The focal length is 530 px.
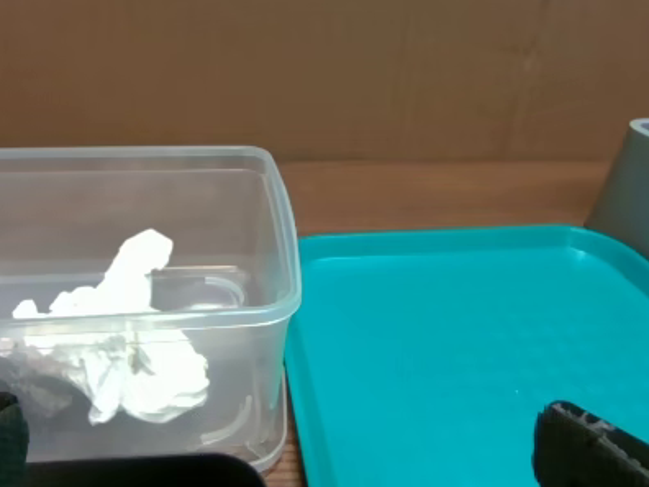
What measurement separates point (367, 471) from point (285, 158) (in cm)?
41.4

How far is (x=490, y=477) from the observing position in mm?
280

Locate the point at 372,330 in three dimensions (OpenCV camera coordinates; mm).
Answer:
(32, 60, 371)

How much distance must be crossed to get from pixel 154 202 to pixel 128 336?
17.0 cm

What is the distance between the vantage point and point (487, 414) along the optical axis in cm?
31.6

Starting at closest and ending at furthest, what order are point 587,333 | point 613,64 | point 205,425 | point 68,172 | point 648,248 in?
point 205,425, point 68,172, point 587,333, point 648,248, point 613,64

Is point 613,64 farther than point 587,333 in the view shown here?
Yes

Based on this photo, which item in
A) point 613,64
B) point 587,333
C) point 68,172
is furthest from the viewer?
point 613,64

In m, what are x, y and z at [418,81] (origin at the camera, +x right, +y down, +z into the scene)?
(0.103, -0.180, 0.597)

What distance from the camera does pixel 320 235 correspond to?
44.2cm

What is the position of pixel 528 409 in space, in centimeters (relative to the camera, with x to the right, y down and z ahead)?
(11.9, 9.7, 32.2)

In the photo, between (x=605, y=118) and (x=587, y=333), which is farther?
(x=605, y=118)

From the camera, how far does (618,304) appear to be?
0.417 m

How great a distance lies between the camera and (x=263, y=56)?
560mm

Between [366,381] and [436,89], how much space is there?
389 mm

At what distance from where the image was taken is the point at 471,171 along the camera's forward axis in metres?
0.622

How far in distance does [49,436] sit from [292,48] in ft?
1.449

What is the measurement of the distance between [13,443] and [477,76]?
1.976 ft

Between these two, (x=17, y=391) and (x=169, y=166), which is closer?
(x=17, y=391)

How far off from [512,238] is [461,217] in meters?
0.063

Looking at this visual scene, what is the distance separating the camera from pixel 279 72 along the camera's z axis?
57.2 cm

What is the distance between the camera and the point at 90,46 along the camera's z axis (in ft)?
1.744

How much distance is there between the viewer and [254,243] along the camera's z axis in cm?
38.1
